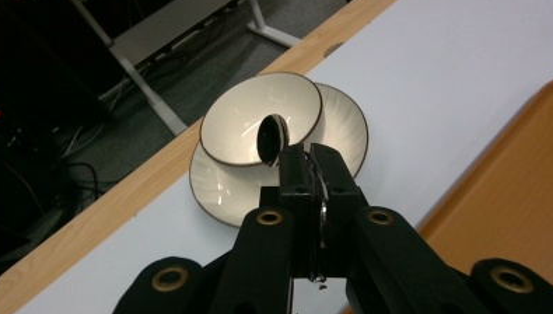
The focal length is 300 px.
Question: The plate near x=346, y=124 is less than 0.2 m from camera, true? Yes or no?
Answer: no

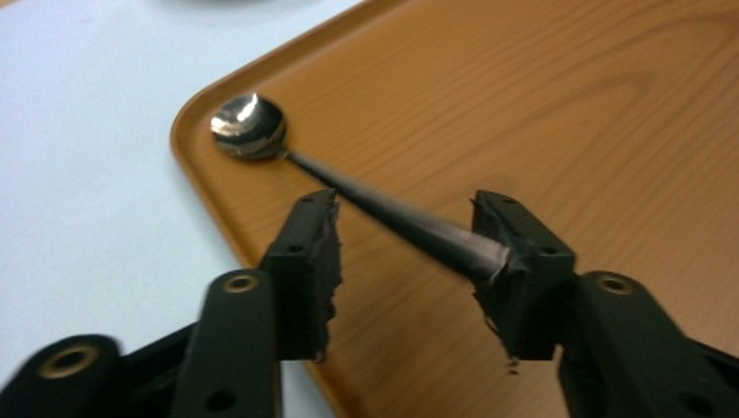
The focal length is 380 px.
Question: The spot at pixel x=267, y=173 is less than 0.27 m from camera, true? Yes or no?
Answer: yes

